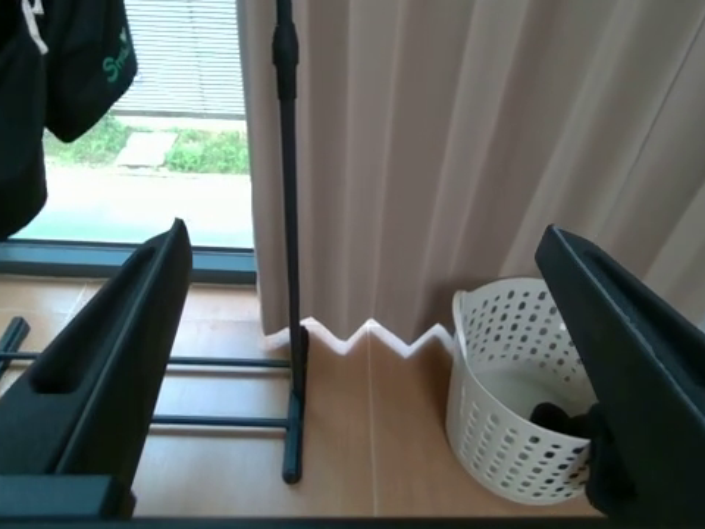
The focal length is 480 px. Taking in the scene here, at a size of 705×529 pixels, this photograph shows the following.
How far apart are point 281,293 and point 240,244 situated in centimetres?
29.5

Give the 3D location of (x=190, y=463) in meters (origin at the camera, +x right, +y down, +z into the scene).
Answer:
(-0.354, 0.436, 1.020)

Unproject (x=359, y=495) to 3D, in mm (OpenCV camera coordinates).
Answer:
(15, 492, 1005)

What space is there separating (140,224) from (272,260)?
552mm

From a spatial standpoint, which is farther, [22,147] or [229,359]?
[229,359]

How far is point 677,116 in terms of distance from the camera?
90.2 cm

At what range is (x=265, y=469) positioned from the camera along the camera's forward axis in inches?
40.48

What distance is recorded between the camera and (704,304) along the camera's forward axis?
4.033 ft

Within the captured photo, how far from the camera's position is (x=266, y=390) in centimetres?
118.0

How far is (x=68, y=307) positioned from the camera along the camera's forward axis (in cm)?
131.7

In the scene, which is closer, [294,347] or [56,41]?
[56,41]

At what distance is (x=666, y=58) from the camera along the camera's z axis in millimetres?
799

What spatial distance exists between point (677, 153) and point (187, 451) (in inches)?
47.30

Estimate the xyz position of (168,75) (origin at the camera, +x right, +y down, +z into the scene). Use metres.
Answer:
(-0.429, -0.441, 1.088)

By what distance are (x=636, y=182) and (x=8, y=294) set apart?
1.65 m

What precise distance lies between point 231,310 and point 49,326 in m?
0.50

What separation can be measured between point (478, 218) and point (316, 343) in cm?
54.5

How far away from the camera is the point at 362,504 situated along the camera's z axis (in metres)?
0.99

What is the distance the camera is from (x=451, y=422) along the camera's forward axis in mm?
1053

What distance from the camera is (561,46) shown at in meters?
0.81

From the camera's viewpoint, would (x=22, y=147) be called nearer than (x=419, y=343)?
Yes
